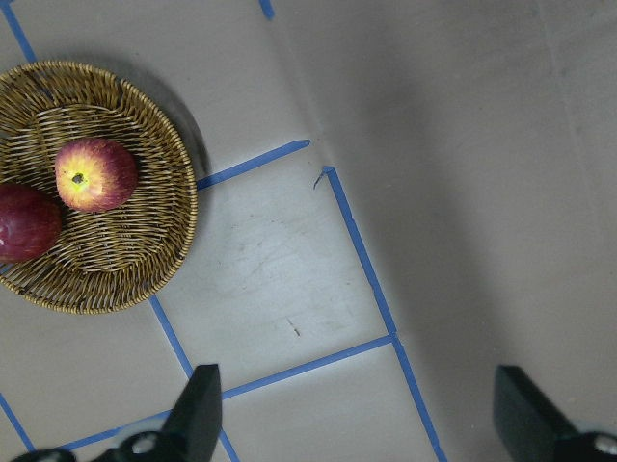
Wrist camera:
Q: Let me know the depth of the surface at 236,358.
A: Estimated at 51.2 cm.
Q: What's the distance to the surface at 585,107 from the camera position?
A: Roughly 44.0 cm from the viewpoint.
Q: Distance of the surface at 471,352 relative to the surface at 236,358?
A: Roughly 26.4 cm.
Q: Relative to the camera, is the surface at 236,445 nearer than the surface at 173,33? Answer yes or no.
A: no
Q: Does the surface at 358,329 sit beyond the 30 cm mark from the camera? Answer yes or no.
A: yes
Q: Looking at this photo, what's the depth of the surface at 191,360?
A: Somewhere near 51.5 cm.
